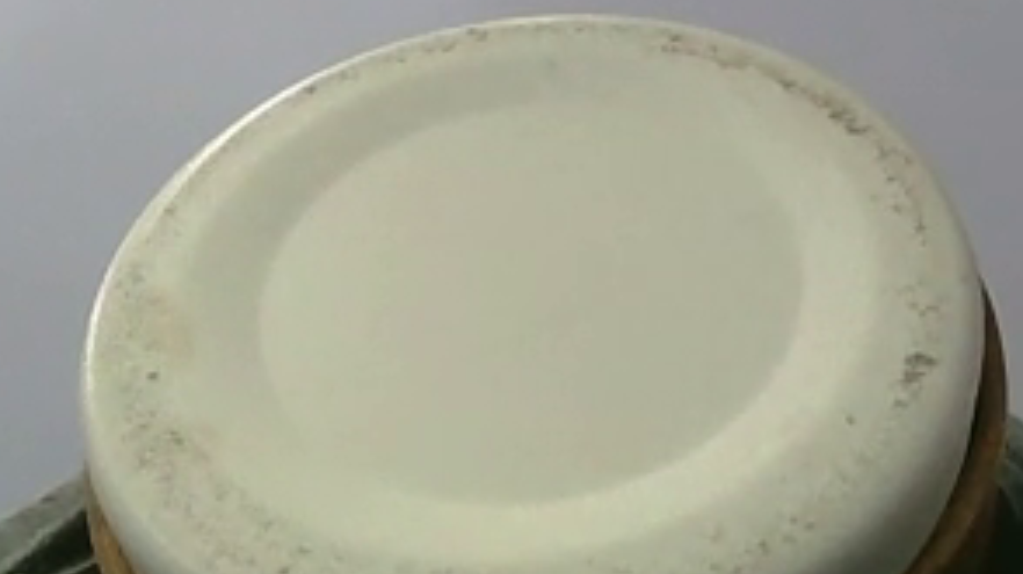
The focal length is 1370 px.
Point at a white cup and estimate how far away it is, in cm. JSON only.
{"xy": [534, 373], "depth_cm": 9.1}
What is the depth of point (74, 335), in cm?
75.2
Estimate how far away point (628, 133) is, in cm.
10.8
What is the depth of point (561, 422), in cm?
8.8
